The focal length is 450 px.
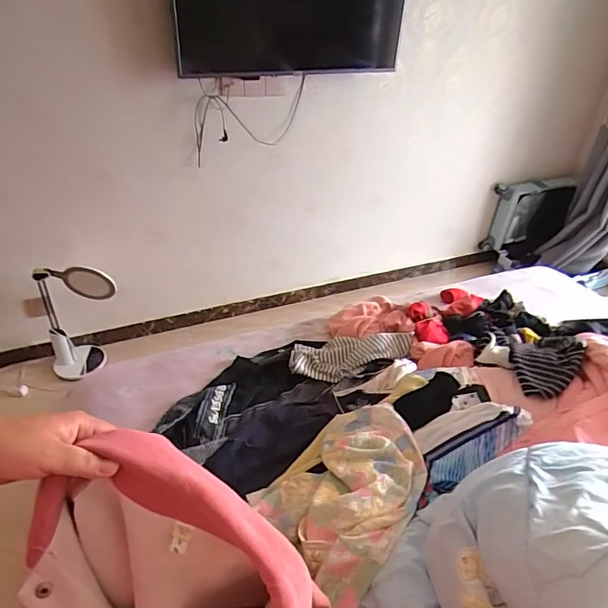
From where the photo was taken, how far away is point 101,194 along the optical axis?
1.635 meters

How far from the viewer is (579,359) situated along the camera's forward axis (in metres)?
1.008

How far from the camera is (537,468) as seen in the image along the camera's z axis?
633mm

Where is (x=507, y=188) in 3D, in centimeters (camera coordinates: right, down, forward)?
(101.4, -57.5, 227.0)

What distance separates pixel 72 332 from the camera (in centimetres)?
182.4

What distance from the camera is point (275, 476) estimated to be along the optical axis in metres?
0.949

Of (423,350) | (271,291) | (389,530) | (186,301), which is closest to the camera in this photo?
(389,530)

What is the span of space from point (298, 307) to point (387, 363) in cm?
108.2

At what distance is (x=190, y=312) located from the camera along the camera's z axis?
2060 mm

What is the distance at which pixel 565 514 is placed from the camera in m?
0.537

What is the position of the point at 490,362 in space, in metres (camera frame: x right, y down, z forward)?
(0.444, 0.140, 1.082)

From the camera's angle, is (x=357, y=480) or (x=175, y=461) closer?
(x=175, y=461)

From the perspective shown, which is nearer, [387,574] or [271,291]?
[387,574]

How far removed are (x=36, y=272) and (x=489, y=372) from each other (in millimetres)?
1546

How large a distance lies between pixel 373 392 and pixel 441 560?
0.487 metres

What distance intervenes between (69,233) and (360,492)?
1384mm

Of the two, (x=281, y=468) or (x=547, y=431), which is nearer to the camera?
(x=547, y=431)

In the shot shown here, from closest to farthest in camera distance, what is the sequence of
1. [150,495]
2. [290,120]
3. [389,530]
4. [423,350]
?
1. [150,495]
2. [389,530]
3. [423,350]
4. [290,120]

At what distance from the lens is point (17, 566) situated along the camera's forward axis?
4.145 ft

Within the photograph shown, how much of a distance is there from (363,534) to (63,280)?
140.9 cm

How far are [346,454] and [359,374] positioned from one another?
29.9 cm

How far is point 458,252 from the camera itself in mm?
2446

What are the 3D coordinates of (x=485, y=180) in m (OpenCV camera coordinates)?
(0.901, -0.614, 2.253)
